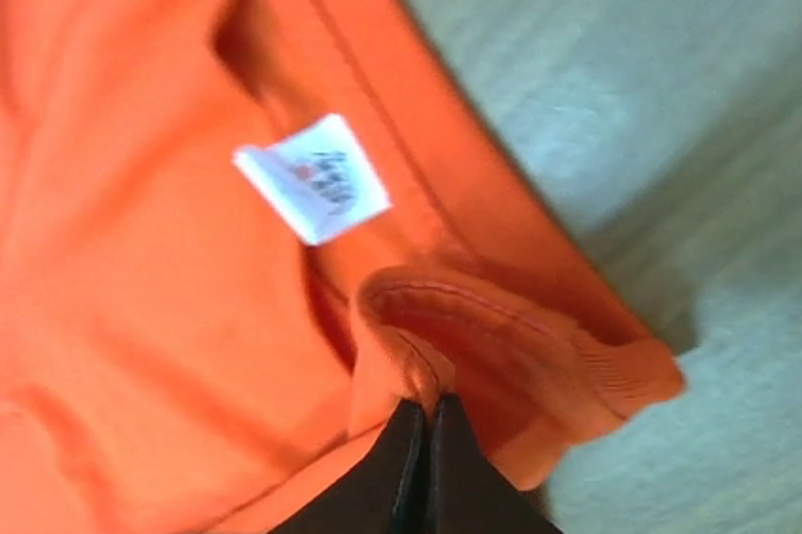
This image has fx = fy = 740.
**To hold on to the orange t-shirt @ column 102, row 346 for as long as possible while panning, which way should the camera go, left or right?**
left

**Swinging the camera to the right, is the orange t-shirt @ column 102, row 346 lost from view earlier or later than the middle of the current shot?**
earlier

